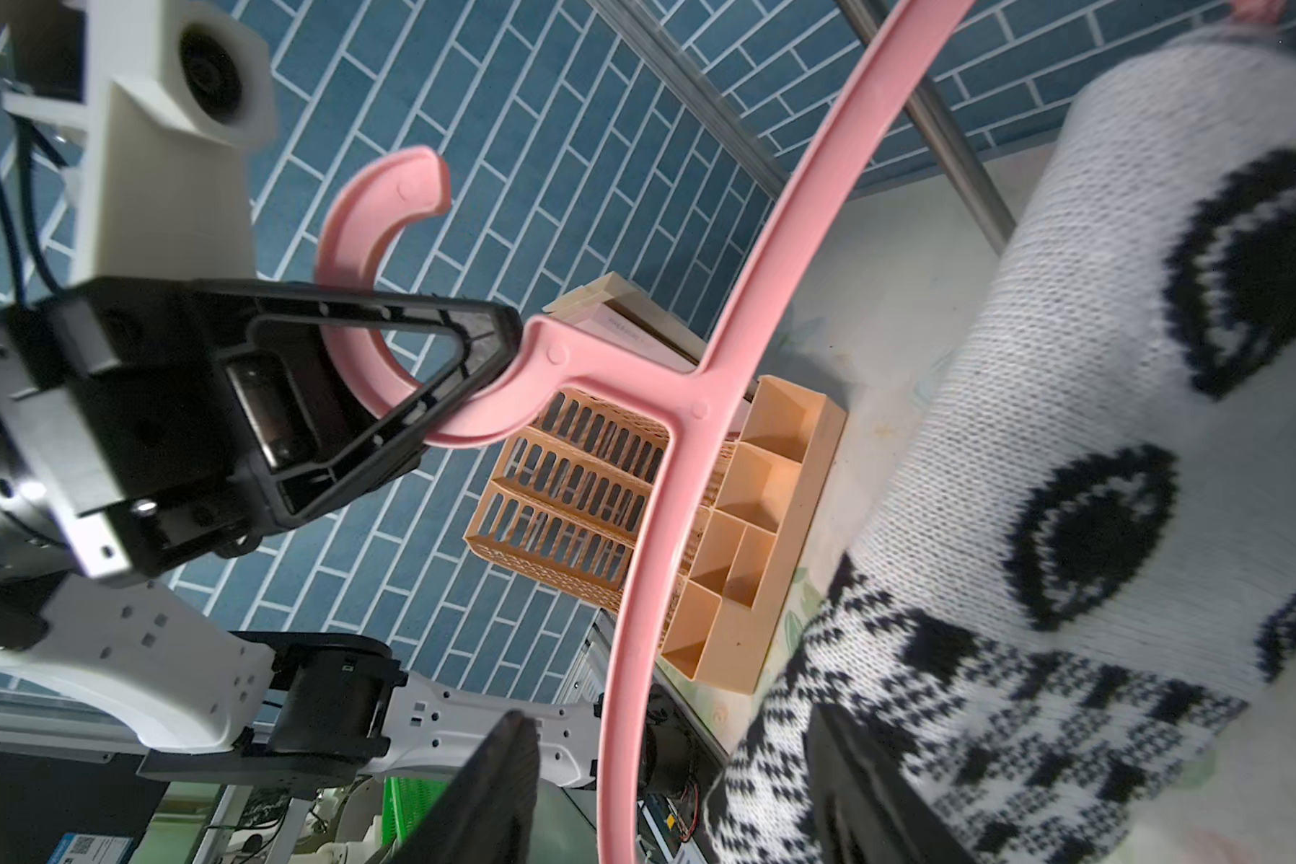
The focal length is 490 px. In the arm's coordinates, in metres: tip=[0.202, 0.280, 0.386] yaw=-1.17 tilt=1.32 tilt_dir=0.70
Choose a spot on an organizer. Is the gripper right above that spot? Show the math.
Organizer: pixel (722, 626)
Where the gripper would land: (1142, 845)
Gap right in the image ≈ -0.247 m
Gap up in the image ≈ 0.176 m
Image right, in the arm's axes = (cos(yaw), sin(yaw)) = (cos(-1.17), sin(-1.17)) = (0.390, -0.921)
Image up, in the arm's axes = (-sin(yaw), cos(yaw)) = (0.921, 0.390)
Move = gap right × image right + gap up × image up = -0.247 × (0.390, -0.921) + 0.176 × (0.921, 0.390) = (0.066, 0.296) m
Target = tip + move = (0.202, 0.280) + (0.066, 0.296) = (0.268, 0.576) m
Distance to move = √(0.066² + 0.296²) = 0.303 m
Lined up (within 0.02 m)? 0.303 ≥ 0.02, so no
